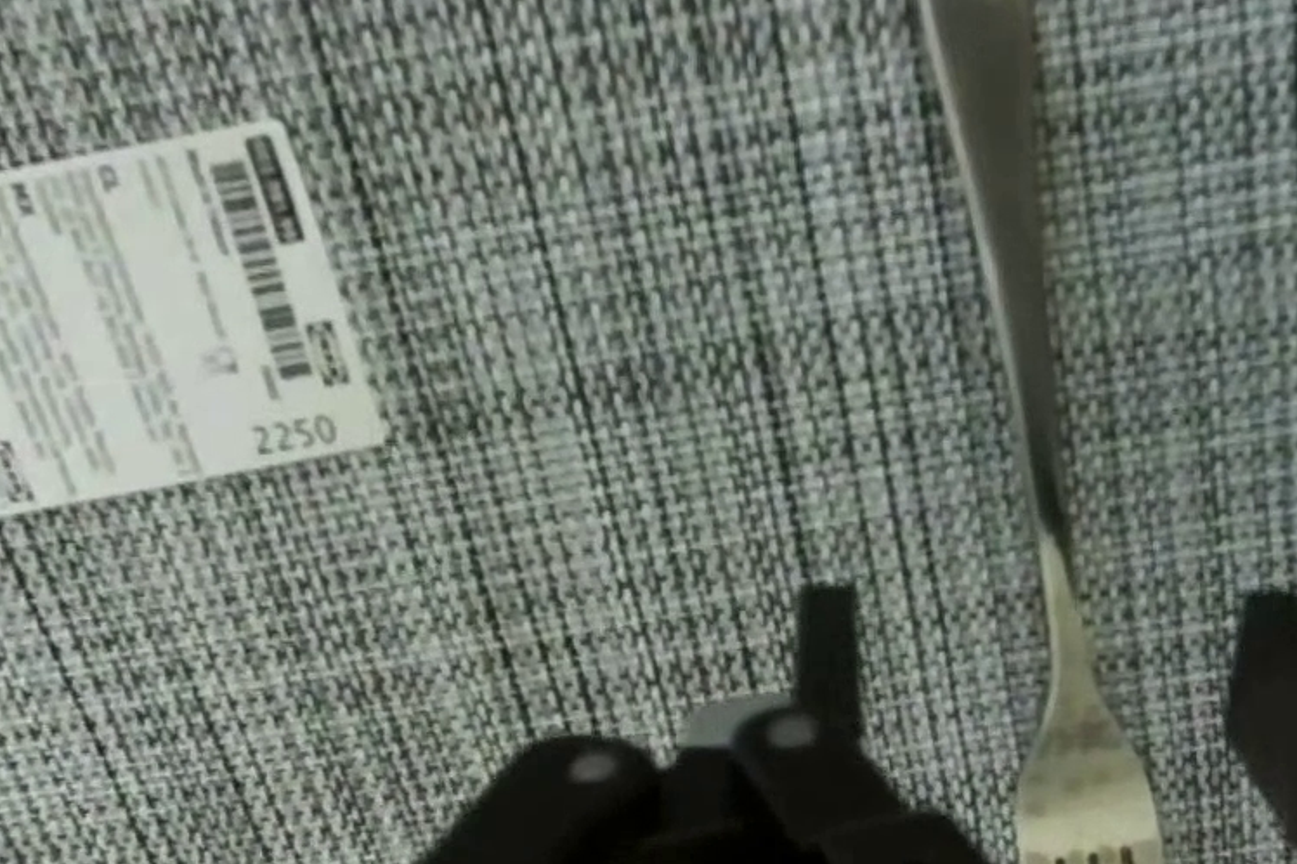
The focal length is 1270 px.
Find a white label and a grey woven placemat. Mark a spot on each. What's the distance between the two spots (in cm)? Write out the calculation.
White label: pixel (117, 321), depth ≈ 16.8 cm
Grey woven placemat: pixel (593, 424), depth ≈ 17.5 cm
Difference in the image plane ≈ 6.3 cm
Depth difference = 17.5 - 16.8 = 0.7 cm
Total distance = √(difference in the image plane² + depth difference²) = √(6.3² + 0.7²) = 6.3 cm
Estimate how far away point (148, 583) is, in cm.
18.3
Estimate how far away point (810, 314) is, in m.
0.171
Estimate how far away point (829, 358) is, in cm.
17.3
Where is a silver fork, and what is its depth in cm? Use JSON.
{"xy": [1013, 250], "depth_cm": 16.7}
